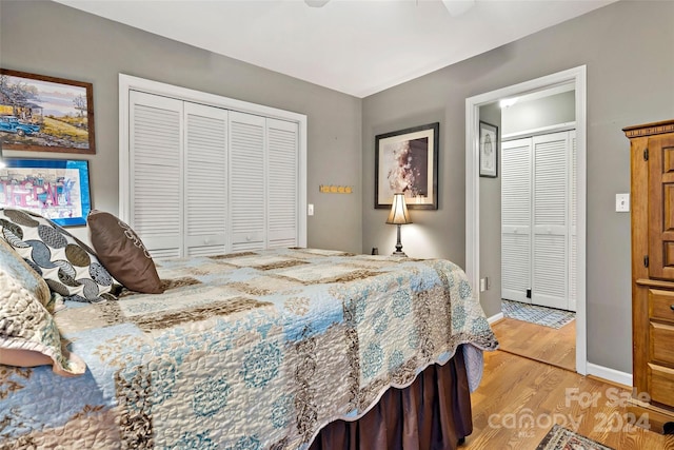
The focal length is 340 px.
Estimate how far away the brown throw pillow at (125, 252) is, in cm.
116.3
